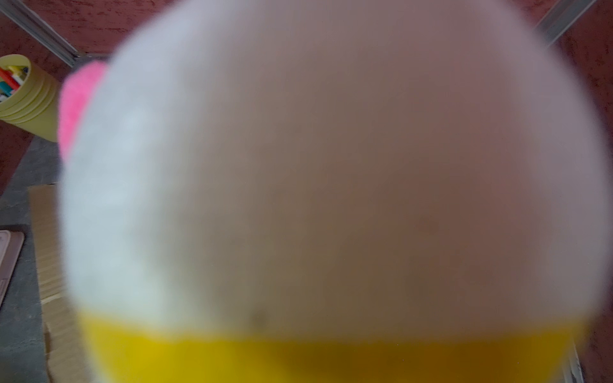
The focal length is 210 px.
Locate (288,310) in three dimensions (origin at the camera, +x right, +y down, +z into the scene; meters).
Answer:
(-0.003, 0.025, 0.046)

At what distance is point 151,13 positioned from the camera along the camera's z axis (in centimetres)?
51.2

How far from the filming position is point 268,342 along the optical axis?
62 millimetres

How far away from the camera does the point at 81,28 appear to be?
57.6cm

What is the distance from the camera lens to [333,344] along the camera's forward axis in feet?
0.211

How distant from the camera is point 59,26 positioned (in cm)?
58.0

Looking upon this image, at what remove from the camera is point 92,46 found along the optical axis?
628 mm

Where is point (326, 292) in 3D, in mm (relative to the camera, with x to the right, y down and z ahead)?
(5, 21, 46)

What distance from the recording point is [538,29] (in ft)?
1.422

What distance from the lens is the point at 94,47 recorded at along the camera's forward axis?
63.0 centimetres

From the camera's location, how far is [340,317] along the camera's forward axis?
0.046 metres
